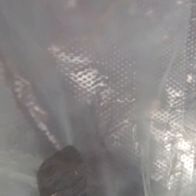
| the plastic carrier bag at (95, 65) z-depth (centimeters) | 10.6 |
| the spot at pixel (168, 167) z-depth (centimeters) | 11.5 |
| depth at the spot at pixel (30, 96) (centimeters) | 10.7 |
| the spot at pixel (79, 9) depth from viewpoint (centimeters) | 10.2 |
